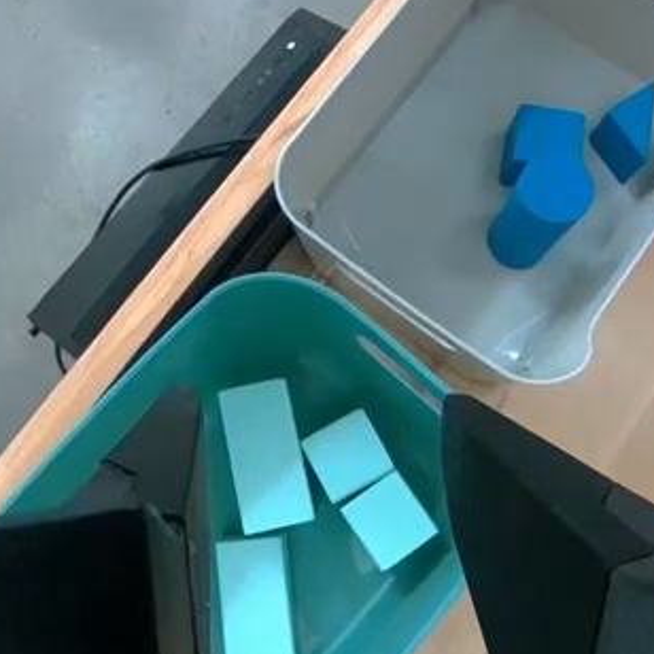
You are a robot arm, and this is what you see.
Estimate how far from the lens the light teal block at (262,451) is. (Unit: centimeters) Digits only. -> 28.4
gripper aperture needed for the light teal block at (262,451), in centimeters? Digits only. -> 3.0
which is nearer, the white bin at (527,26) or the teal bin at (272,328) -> teal bin
